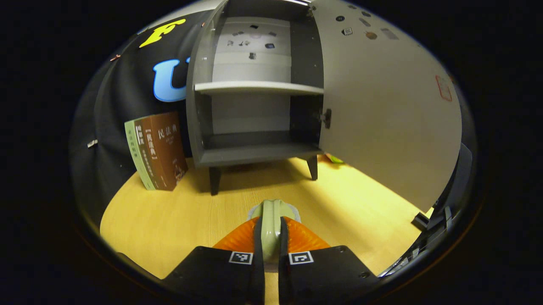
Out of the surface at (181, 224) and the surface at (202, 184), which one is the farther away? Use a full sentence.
When the surface at (181, 224) and the surface at (202, 184) are compared by camera distance, the farther is the surface at (202, 184).

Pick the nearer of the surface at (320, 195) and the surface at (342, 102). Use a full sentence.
The nearer to the camera, of the surface at (320, 195) and the surface at (342, 102), is the surface at (342, 102).

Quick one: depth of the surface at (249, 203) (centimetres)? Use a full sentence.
Looking through the camera, the surface at (249, 203) is about 33.6 centimetres away.

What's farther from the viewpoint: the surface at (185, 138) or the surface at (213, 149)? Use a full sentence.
Of the surface at (185, 138) and the surface at (213, 149), the one sitting further away is the surface at (185, 138).

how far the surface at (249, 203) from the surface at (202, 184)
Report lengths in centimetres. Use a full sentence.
The distance separating the surface at (249, 203) and the surface at (202, 184) is roughly 20.0 centimetres.

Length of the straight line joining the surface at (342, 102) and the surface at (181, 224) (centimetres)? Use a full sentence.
As the crow flies, the surface at (342, 102) to the surface at (181, 224) is 51.9 centimetres.

